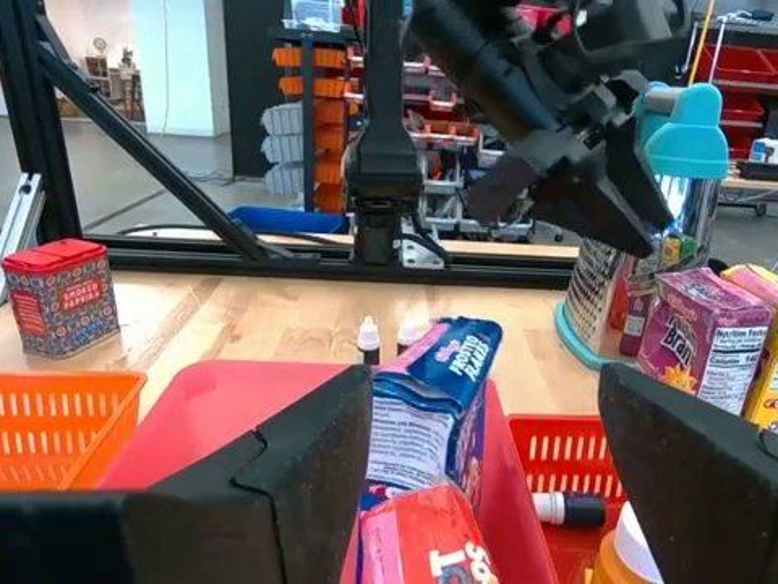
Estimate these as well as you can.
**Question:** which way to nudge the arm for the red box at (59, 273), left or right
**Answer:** left

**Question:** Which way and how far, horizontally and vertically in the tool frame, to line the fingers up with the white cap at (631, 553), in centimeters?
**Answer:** 5.6 cm to the right, 8.9 cm down

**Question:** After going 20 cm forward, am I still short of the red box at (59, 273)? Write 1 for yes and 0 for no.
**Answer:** 1

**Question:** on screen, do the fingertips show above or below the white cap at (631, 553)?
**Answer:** above

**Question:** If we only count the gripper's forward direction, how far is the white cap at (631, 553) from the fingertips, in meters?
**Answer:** 0.039 m

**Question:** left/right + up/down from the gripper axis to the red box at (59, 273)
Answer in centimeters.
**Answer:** 30.8 cm to the left, 7.1 cm down

